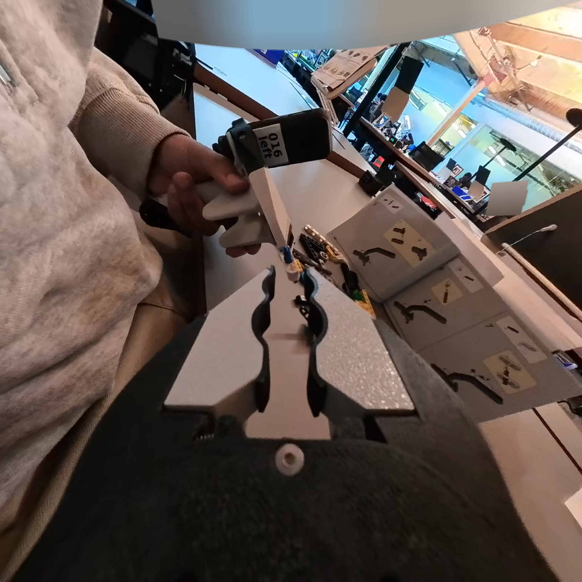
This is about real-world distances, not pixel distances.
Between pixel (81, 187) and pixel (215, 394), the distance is 14.6 centimeters.
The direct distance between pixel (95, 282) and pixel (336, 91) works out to 131.1 centimeters.
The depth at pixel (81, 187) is 13.6 centimeters.
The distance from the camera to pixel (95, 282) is 12.7 centimeters.
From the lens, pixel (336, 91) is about 106.4 centimeters away.
